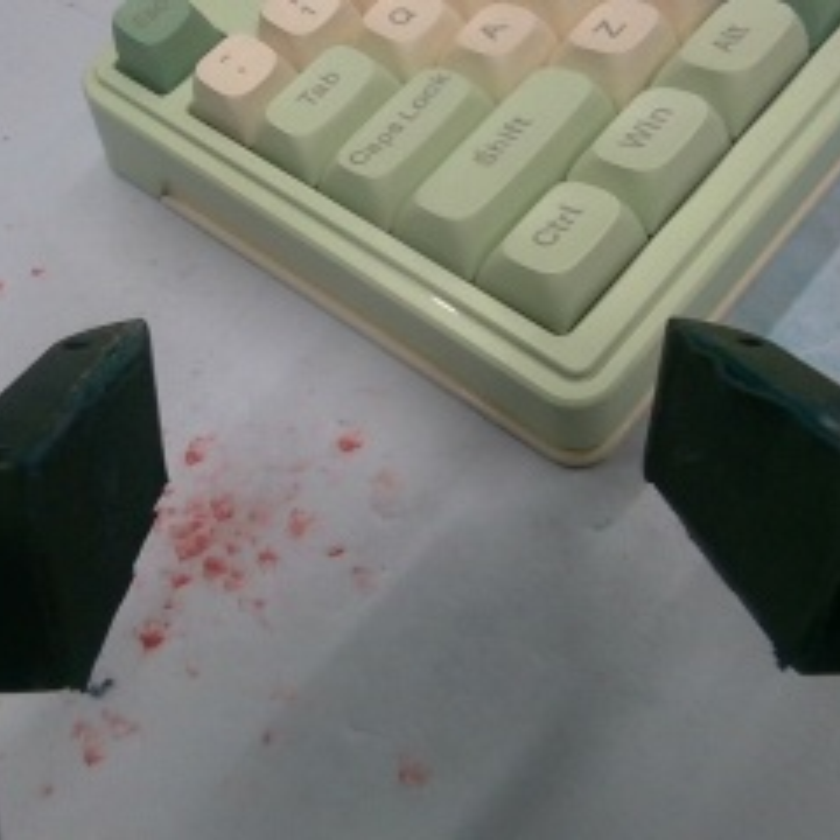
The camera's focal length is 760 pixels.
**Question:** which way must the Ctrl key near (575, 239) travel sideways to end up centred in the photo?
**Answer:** left

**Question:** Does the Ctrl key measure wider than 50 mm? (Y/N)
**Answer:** N

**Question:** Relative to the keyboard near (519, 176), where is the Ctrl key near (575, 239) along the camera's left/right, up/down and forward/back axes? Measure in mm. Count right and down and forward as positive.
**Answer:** +7, +12, -8

